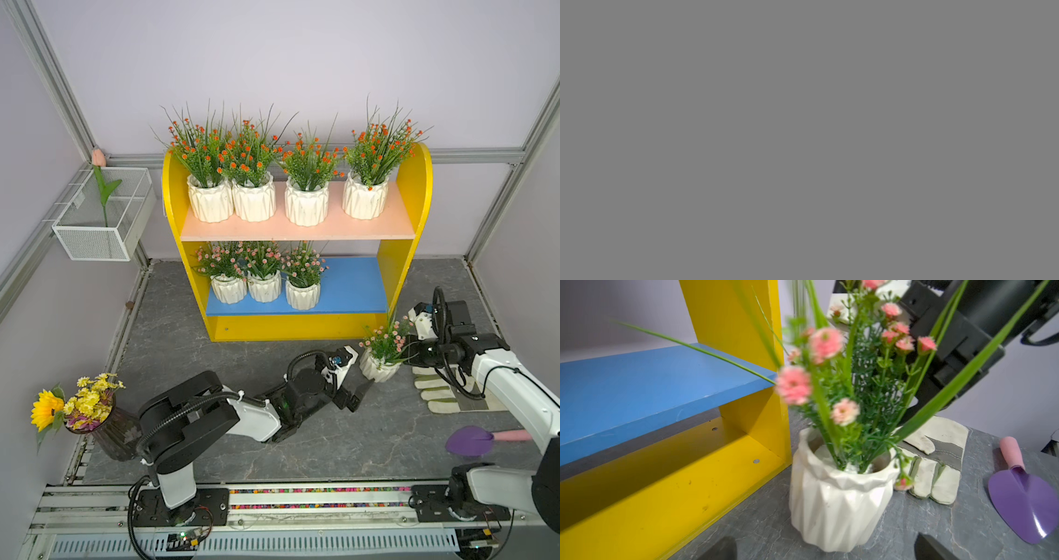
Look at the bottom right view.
### What is the separation between the fingertips and the white faceted pot at (838,508)? I need it in m. Number only.
0.036

